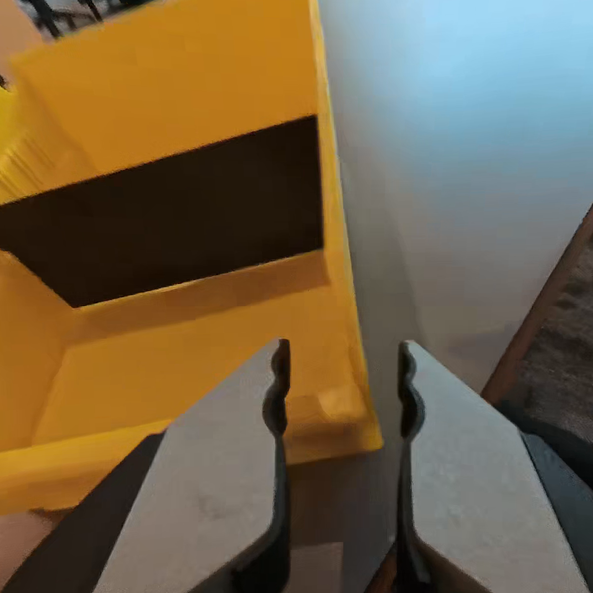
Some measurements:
The depth of point 310,464 is 18.6 centimetres.
The distance between the lens and point 29,4 is 435.7 centimetres.
Seen from the camera, point 431,79 lies further off than point 69,517 by about 32.0 centimetres.
distance from point 544,268 to point 69,517 is roughly 22.5 centimetres
